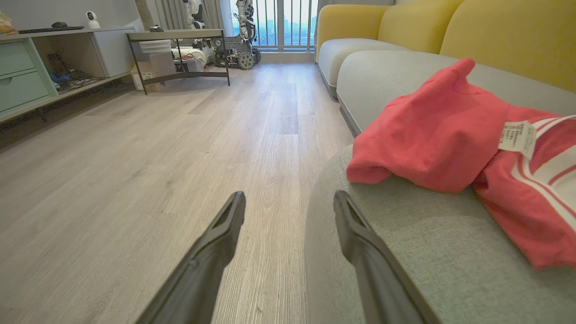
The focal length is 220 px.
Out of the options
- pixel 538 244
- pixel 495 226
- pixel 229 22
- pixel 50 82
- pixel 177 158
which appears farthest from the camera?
pixel 229 22

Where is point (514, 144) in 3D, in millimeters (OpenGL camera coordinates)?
(177, 15, -170)

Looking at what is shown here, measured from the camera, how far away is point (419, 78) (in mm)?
694

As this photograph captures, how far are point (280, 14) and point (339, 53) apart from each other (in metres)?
2.311

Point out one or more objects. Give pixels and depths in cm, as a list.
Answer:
- white label (517, 135): 16.9 cm

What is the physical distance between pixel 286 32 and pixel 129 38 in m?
2.347

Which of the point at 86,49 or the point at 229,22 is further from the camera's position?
the point at 229,22

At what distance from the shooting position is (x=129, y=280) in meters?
0.529

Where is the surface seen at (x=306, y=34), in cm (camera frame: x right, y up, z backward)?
(29.5, 195.2, -340.3)

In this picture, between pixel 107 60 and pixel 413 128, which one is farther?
pixel 107 60

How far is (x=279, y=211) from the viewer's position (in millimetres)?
716

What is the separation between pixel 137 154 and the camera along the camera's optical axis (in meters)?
1.045

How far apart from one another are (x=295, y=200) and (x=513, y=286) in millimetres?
634

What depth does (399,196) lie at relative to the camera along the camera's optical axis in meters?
0.229

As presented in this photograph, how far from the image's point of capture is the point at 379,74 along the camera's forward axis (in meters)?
0.850

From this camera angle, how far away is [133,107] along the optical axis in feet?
5.378

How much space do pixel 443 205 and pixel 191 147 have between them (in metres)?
1.085

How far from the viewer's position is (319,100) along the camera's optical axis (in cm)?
171.5
